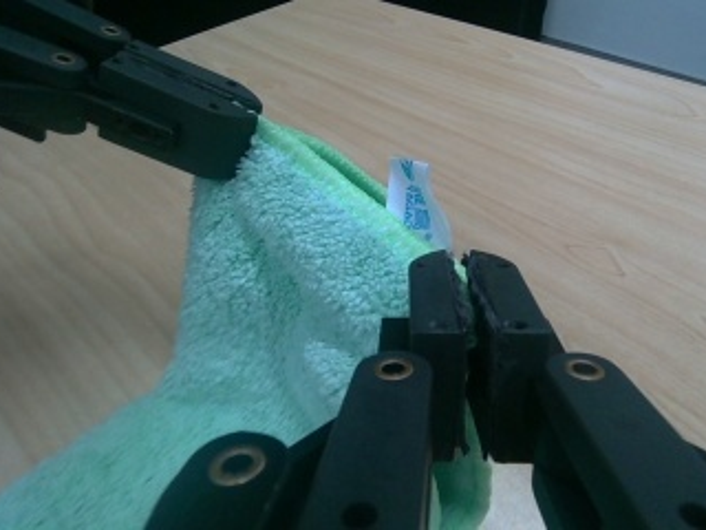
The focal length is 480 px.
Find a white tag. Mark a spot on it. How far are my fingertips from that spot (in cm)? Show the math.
Where the fingertips would meet: at (456, 292), depth ≈ 11.2 cm
White tag: at (409, 199), depth ≈ 11.3 cm
Ahead = object depth - fingertip depth = 11.3 - 11.2 = 0.1 cm
Right of the fingertips ≈ -1.1 cm
Down from the fingertips ≈ -2.2 cm
Total distance = √(ahead² + right² + down²) = √(0.1² + (-1.1)² + (-2.2)²) = 2.5 cm
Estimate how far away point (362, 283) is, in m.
0.100
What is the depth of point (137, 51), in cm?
13.4
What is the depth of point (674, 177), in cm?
27.9
